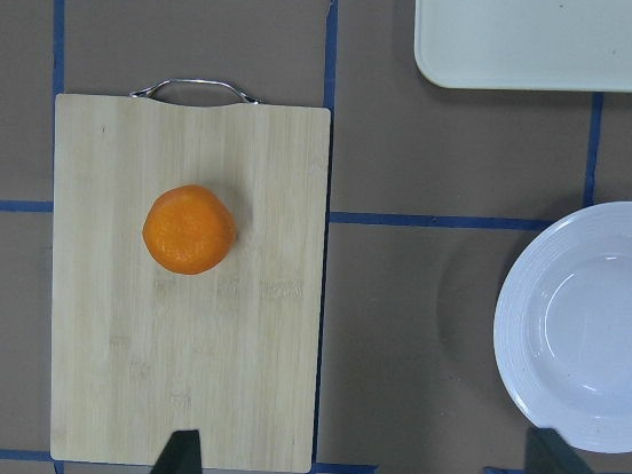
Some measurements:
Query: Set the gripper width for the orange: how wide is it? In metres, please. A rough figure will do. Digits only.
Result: 0.07
